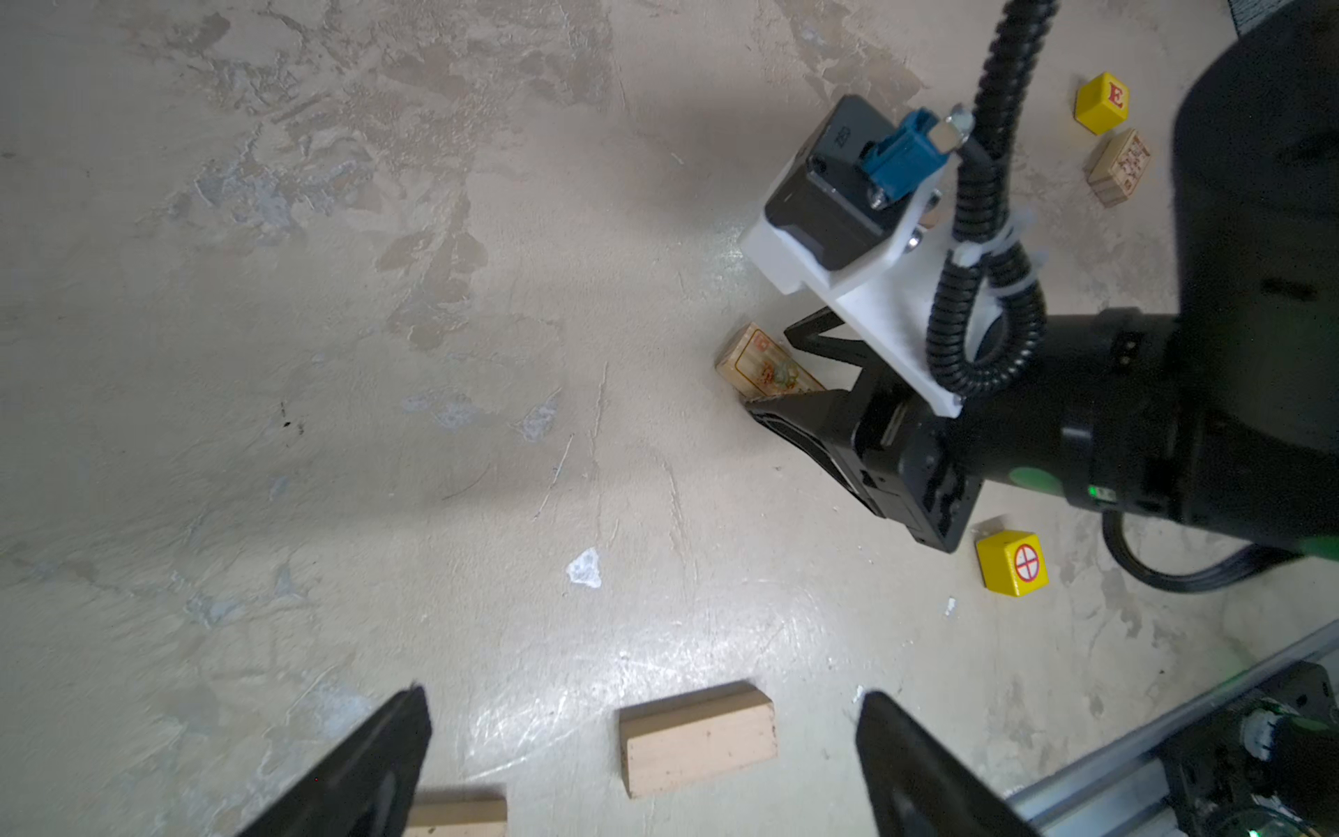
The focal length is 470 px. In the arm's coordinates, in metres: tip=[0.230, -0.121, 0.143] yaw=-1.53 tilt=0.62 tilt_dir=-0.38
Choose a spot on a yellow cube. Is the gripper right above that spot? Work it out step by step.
Yellow cube: at (1011, 559)
Going straight down, the gripper lands at: (560, 546)
Offset right in the picture: about 0.264 m
Offset up in the picture: about -0.020 m
Picture right, in the arm's axes = (cos(yaw), sin(yaw)) = (cos(-1.53), sin(-1.53)) = (0.041, -0.999)
Picture up, in the arm's axes = (-sin(yaw), cos(yaw)) = (0.999, 0.041)
Move = offset right * picture right + offset up * picture up = 0.264 * (0.041, -0.999) + (-0.020) * (0.999, 0.041) = (-0.009, -0.265) m
Target = tip + move = (0.230, -0.121) + (-0.009, -0.265) = (0.221, -0.386) m
Length of the move = sqrt((-0.009)^2 + (-0.265)^2) = 0.265 m
Lined up (within 0.02 m)? 0.265 >= 0.02, so no
